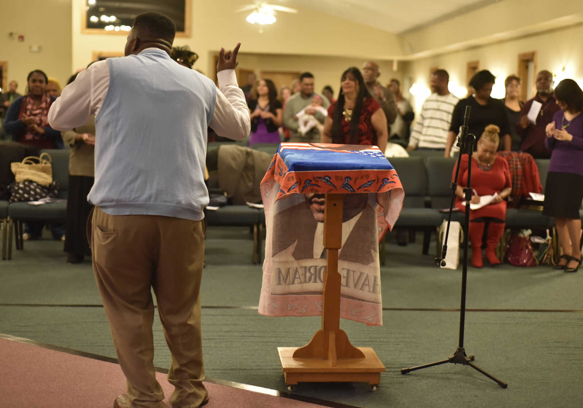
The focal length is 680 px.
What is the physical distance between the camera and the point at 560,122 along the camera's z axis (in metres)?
5.66

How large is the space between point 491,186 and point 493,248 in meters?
0.55

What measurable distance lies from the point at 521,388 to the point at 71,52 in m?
16.4

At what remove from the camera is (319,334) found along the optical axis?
3066 mm

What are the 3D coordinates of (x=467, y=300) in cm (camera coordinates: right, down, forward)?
(124, 67, 475)

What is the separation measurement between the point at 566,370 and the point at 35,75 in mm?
5246

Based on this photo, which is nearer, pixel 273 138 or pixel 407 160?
pixel 407 160

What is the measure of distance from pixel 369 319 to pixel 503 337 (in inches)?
45.4

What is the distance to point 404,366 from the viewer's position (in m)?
3.34

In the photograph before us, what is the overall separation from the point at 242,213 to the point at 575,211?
2.81 m

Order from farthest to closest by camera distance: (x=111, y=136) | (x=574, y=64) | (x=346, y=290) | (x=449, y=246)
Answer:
(x=574, y=64)
(x=449, y=246)
(x=346, y=290)
(x=111, y=136)

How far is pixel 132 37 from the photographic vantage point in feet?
8.06

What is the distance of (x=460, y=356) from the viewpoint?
10.6 ft

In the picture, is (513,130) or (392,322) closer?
(392,322)

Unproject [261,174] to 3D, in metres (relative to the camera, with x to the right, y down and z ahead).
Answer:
(-0.29, -0.28, 6.43)

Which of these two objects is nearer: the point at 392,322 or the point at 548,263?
the point at 392,322

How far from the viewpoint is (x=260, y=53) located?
1872 cm

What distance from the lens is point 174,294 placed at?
2.50 metres

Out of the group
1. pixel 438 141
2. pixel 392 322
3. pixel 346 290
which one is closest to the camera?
pixel 346 290

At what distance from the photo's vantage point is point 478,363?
134 inches

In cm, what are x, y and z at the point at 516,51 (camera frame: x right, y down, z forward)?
(412, -279, 1239)

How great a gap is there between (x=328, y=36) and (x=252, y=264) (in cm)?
1215

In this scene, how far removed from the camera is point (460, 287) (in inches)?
203
